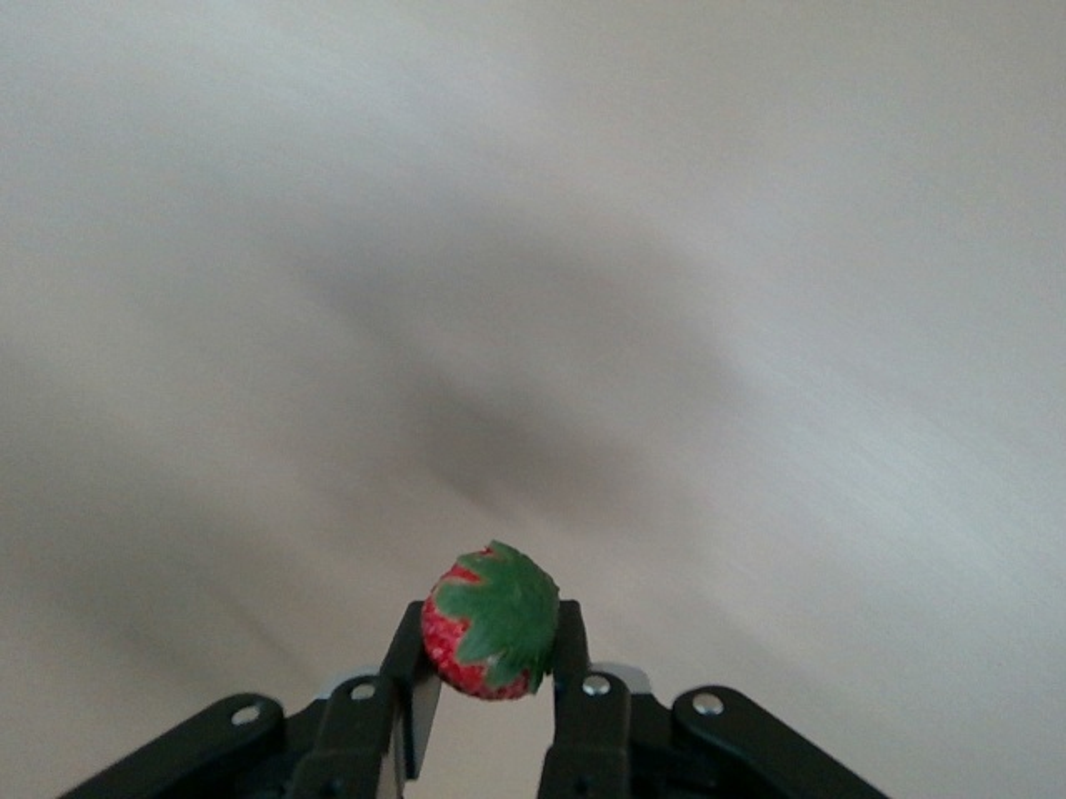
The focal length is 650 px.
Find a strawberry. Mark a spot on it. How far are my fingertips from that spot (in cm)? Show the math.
Where the fingertips would meet: pixel (494, 636), depth ≈ 16.4 cm
Strawberry: pixel (490, 615), depth ≈ 14.1 cm
Forward = object depth - fingertip depth = 14.1 - 16.4 = -2.3 cm
Right of the fingertips ≈ 0.1 cm
Down from the fingertips ≈ -1.3 cm
Total distance = √(forward² + right² + down²) = √((-2.3)² + 0.1² + (-1.3)²) = 2.6 cm
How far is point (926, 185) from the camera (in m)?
0.21
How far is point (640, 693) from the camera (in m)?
0.13
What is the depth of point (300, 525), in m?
0.26
